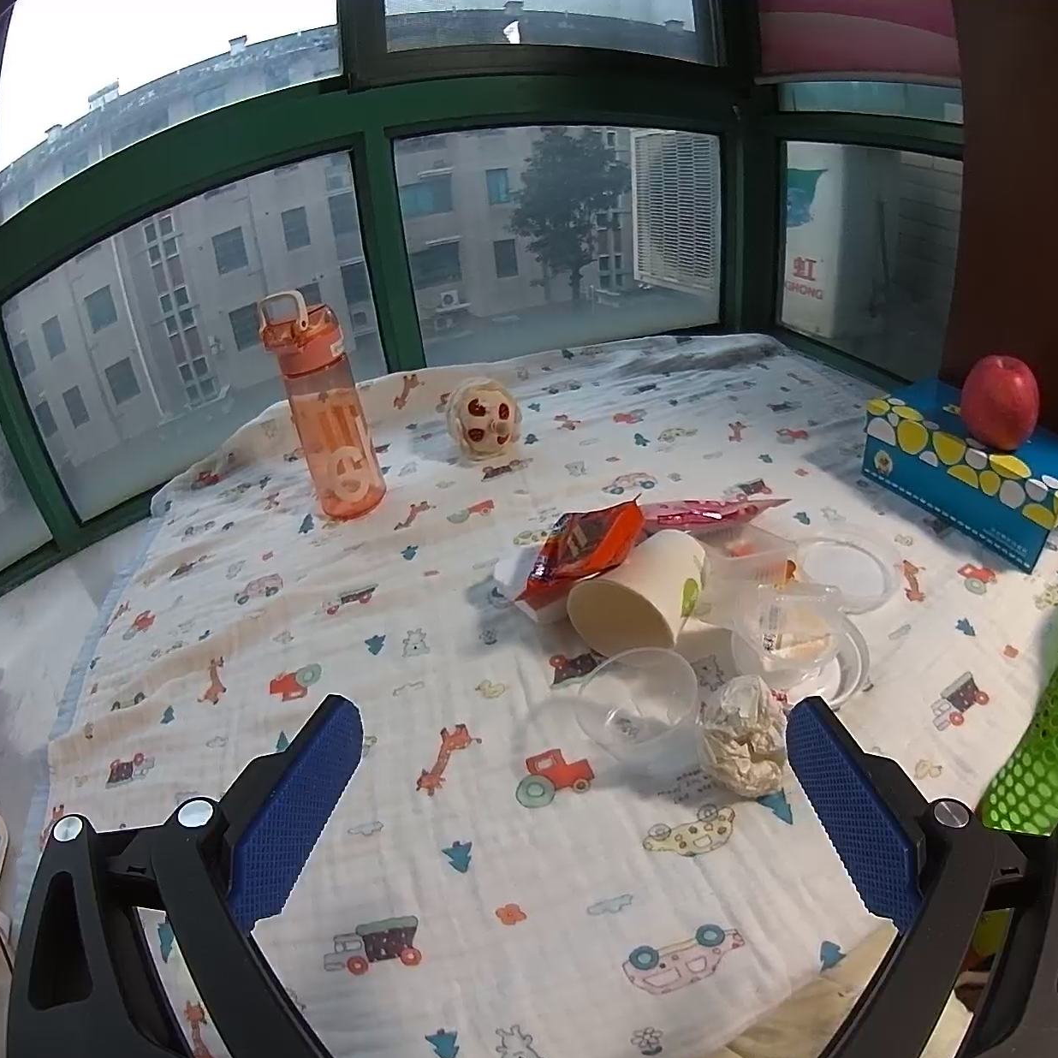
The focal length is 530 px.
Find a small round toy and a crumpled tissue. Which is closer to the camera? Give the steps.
Small round toy: pixel (480, 419), depth ≈ 53.9 cm
Crumpled tissue: pixel (742, 744), depth ≈ 24.4 cm
Comparison: 24.4 < 53.9
Answer: crumpled tissue
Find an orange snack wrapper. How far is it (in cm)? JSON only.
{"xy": [589, 547], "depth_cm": 31.7}
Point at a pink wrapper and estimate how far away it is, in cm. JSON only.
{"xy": [707, 512], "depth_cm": 42.5}
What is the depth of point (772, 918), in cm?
19.6
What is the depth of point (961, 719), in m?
0.262
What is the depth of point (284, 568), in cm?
44.9
